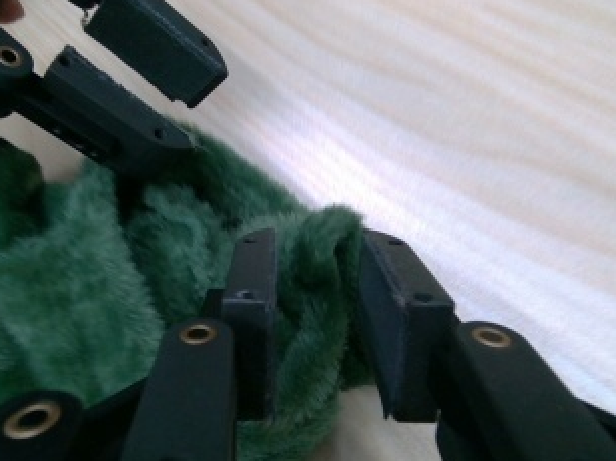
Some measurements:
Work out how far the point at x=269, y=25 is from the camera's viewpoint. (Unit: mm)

207 millimeters.

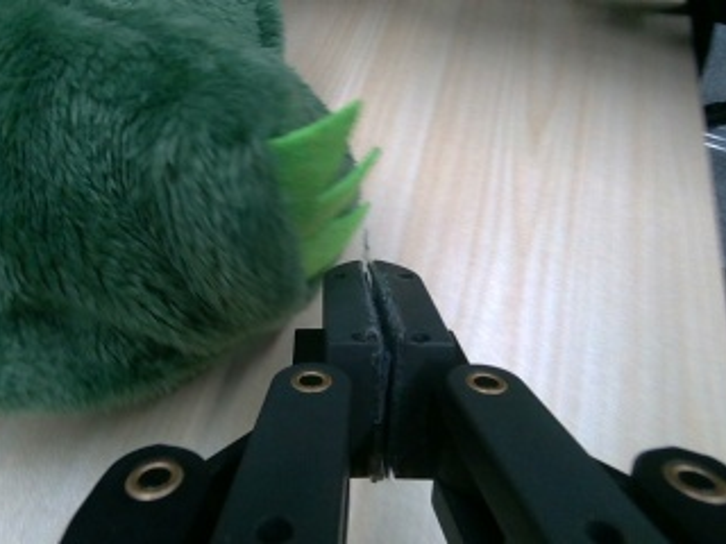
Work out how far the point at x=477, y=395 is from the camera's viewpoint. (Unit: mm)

70 millimeters.

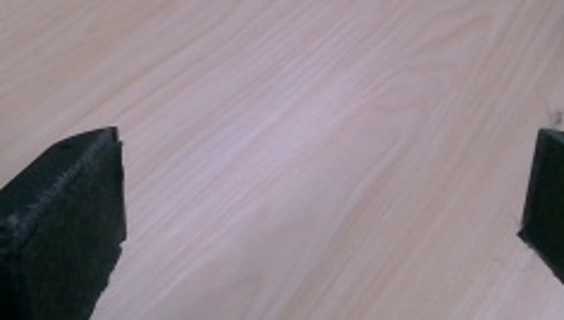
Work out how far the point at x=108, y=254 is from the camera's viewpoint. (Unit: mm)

91 millimeters.

